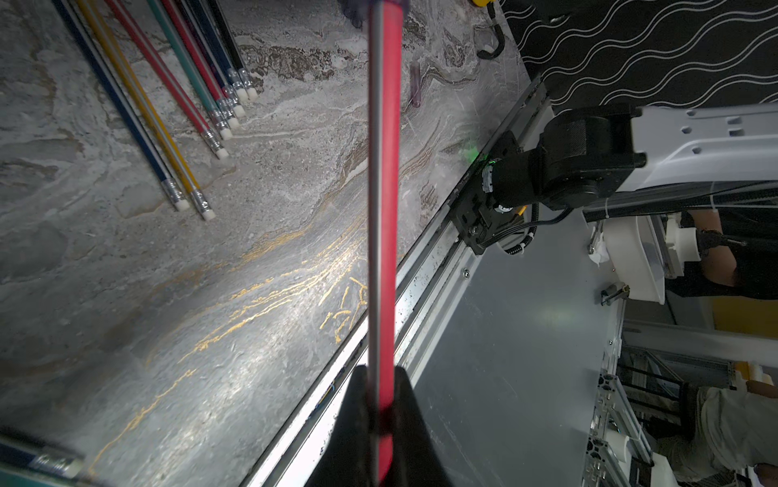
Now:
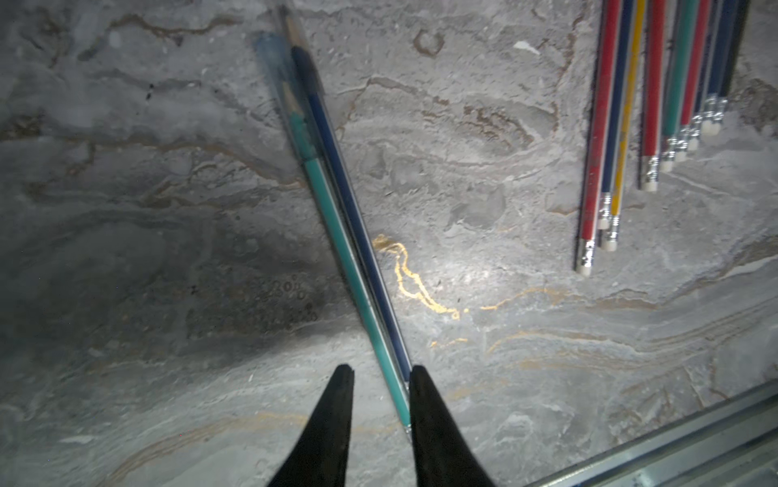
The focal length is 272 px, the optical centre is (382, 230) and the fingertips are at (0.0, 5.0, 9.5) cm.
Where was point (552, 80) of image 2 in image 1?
[42, 111]
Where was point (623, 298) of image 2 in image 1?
[267, 241]
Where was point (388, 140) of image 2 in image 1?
out of view
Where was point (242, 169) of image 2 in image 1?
out of view
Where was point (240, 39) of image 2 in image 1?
out of view
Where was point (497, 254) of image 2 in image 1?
[90, 281]
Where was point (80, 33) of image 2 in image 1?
out of view
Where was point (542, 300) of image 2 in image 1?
[180, 287]
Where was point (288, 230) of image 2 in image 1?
out of view
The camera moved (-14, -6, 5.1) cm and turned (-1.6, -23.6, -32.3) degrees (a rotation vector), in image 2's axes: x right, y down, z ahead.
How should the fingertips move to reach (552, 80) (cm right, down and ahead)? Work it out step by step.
Match in image 1: (42, 111)
Lens distortion: small
Without the rotation = (42, 111) rotated by (1.6, 23.6, 32.3) degrees = (311, 37)
Parallax in x = 311 - 552 = -241 px
Pixels from centre = 311 - 382 = -71 px
Depth = (focal length * move right - pixels from centre * move ahead) / parallax = (272 * (-14) - (-71) * 5.1) / (-241) = (-3808 - (-362.1)) / (-241) = -3445.9 / (-241) = 14.3 cm
Right of the camera ~ 8.9 cm
Down from the camera ~ -7.4 cm
From the fingertips = (right, down, depth) - fingertips = (8.9, -7.4, 14.3) - (0.0, 5.0, 9.5) = (8.9, -12.4, 4.8) cm
Between the fingers? no
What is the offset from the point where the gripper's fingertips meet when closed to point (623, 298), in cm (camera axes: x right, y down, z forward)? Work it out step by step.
Match in image 1: (267, 241)
Lens distortion: small
Without the rotation = (267, 241) rotated by (1.6, 23.6, 32.3) degrees = (393, 204)
Parallax in x = 393 - 623 = -230 px
Pixels from centre = 393 - 382 = 11 px
Depth = (focal length * move right - pixels from centre * move ahead) / parallax = (272 * (-14) - 11 * 5.1) / (-230) = (-3808 - 56.1) / (-230) = -3864.1 / (-230) = 16.8 cm
Right of the camera ~ 14.9 cm
Down from the camera ~ 3.9 cm
From the fingertips = (right, down, depth) - fingertips = (14.9, 3.9, 16.8) - (0.0, 5.0, 9.5) = (14.9, -1.1, 7.3) cm
Between the fingers? no
